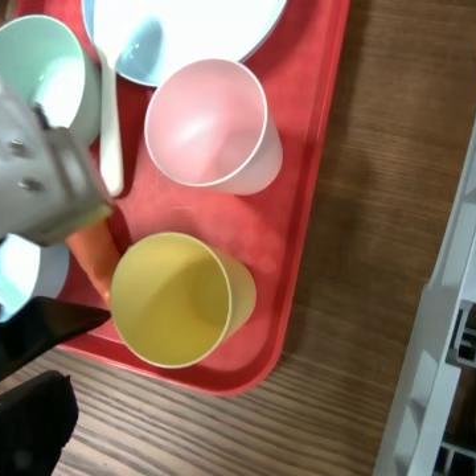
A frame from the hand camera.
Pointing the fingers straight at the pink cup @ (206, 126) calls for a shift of 46 mm to the left and 18 mm up.
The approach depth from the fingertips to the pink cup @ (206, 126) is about 228 mm.
